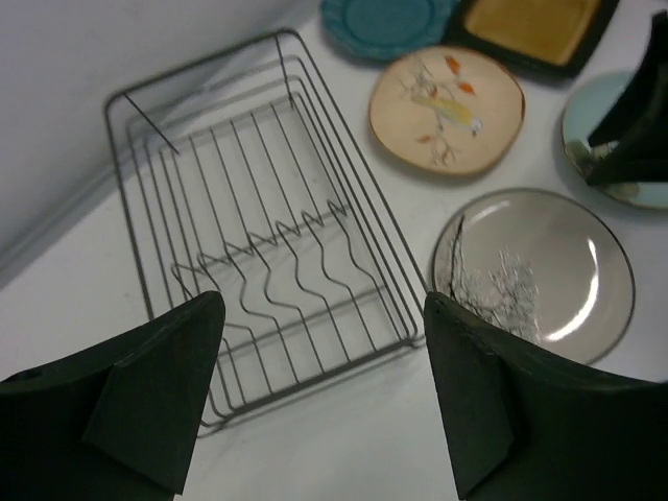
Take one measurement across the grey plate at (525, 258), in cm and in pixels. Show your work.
Actual size: about 22.0 cm
Opposite edges: (448, 222), (632, 310)
Size in pixels = sqrt((632 - 448)^2 + (310 - 222)^2) = 204 px
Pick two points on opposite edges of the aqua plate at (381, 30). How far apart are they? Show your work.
Actual size: about 16.8 cm
Opposite edges: (326, 30), (443, 30)
Size in pixels = 443 - 326 = 117 px
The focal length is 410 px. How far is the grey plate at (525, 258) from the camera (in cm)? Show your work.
Distance = focal length * actual size / size in pixels = 410 * 22.0 / 204 = 44.2 cm
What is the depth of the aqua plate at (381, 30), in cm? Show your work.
Distance = focal length * actual size / size in pixels = 410 * 16.8 / 117 = 58.9 cm
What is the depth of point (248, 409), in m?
0.443
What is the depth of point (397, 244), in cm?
49.5
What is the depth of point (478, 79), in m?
0.544
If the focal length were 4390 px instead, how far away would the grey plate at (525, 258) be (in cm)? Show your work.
Distance = focal length * actual size / size in pixels = 4390 * 22.0 / 204 = 473.4 cm
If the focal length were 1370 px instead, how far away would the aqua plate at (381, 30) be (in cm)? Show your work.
Distance = focal length * actual size / size in pixels = 1370 * 16.8 / 117 = 196.7 cm
